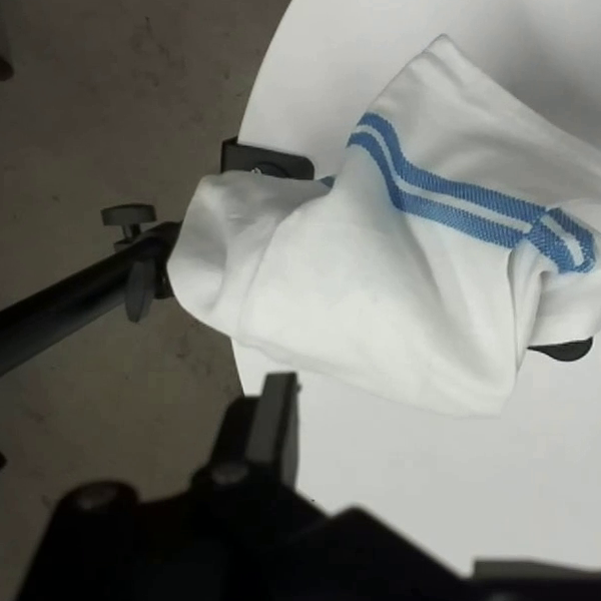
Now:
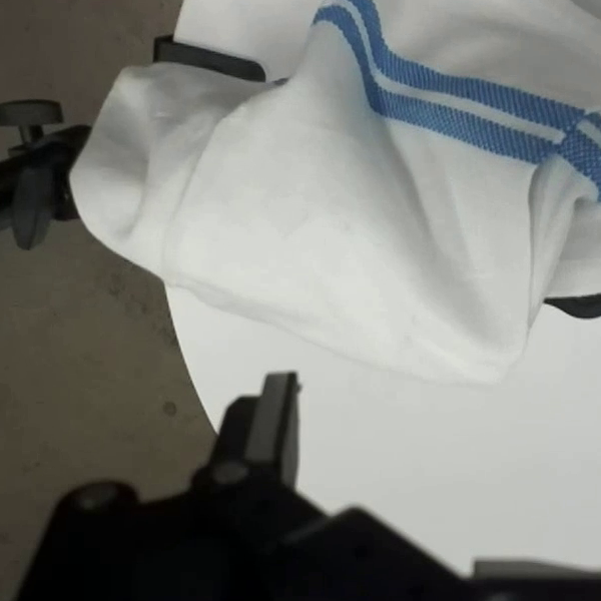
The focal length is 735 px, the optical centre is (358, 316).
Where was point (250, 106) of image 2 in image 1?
[302, 211]
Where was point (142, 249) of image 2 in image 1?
[223, 319]
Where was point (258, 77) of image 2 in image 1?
[308, 174]
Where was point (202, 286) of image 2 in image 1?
[269, 346]
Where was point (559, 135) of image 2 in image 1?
[527, 226]
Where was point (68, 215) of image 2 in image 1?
[165, 294]
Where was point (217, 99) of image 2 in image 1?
[277, 203]
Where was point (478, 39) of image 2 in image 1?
[473, 151]
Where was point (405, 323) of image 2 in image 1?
[424, 369]
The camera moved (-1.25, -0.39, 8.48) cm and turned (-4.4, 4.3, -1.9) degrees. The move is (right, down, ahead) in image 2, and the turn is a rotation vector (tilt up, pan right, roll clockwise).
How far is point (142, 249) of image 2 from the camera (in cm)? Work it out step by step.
Match in image 1: (223, 319)
Lens distortion: small
Without the rotation = (223, 319) rotated by (4.4, -4.3, 1.9) degrees = (165, 257)
Disparity in x = 165 - 142 = 23 px
Pixels from centre = 165 - 358 = -193 px
Depth = (focal length * move right - pixels from centre * move ahead) / disparity = (735 * (-1.25) - (-193) * 8.48) / 23 = (-918.75 - (-1636.64)) / 23 = 717.89 / 23 = 31.2 cm
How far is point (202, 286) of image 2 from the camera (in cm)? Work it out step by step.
Match in image 1: (269, 346)
Lens distortion: small
Without the rotation = (269, 346) rotated by (4.4, -4.3, 1.9) degrees = (212, 286)
Disparity in x = 212 - 202 = 10 px
Pixels from centre = 212 - 358 = -146 px
Depth = (focal length * move right - pixels from centre * move ahead) / disparity = (735 * (-1.25) - (-146) * 8.48) / 10 = (-918.75 - (-1238.08)) / 10 = 319.33 / 10 = 31.9 cm
